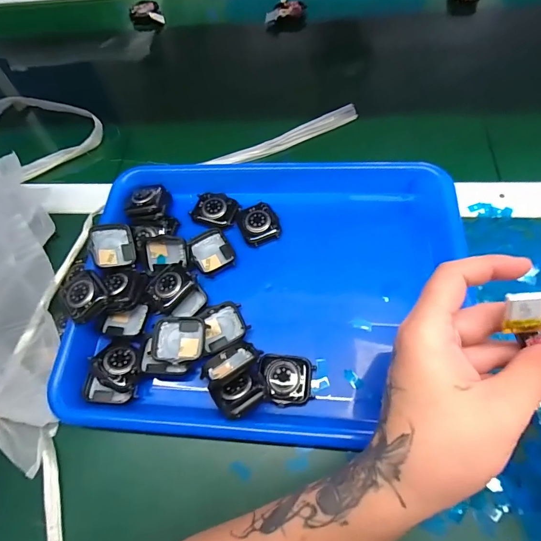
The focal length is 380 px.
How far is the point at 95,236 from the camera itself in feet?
1.124

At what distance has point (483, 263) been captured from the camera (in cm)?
21.1

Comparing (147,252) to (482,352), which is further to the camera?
(147,252)

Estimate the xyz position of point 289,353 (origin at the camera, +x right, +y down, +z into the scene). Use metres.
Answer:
(0.016, 0.068, 0.311)

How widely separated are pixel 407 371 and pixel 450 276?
58 mm

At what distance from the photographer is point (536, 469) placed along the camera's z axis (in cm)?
26.9

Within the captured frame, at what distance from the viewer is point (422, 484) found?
0.588 feet

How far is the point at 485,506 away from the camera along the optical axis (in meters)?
0.262

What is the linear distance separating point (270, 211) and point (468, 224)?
188 mm

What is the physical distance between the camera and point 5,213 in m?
0.305

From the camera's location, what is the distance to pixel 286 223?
366mm

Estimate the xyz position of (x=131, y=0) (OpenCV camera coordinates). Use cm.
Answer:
(-23.1, -44.7, 61.1)

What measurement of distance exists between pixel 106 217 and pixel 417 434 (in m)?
0.317

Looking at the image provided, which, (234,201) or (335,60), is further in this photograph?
(335,60)

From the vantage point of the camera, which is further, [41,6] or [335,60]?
[335,60]

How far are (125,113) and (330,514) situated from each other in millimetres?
2086

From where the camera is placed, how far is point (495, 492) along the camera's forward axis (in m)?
0.264

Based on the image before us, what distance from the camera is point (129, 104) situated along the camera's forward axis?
77.24 inches

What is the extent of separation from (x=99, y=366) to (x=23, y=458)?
9.1cm

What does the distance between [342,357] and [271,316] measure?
0.224ft

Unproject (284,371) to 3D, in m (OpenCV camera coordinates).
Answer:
(0.011, 0.079, 0.299)

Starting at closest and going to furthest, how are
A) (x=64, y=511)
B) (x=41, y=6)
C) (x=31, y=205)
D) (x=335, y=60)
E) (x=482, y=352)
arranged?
(x=482, y=352) → (x=64, y=511) → (x=31, y=205) → (x=41, y=6) → (x=335, y=60)

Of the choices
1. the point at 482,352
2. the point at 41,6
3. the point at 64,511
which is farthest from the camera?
the point at 41,6
